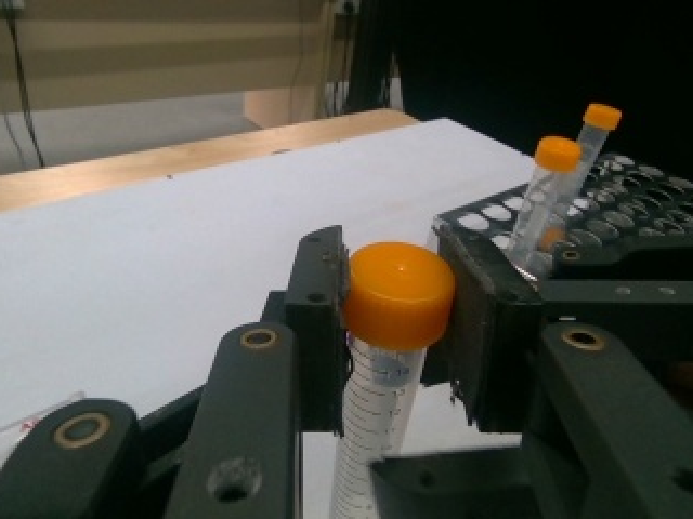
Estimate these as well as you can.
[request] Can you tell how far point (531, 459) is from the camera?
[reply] About 0.073 m.
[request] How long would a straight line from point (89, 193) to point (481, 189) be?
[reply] About 0.376 m.
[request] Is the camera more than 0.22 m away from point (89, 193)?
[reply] Yes.
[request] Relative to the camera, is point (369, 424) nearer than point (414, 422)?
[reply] Yes.
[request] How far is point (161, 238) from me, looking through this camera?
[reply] About 0.345 m.
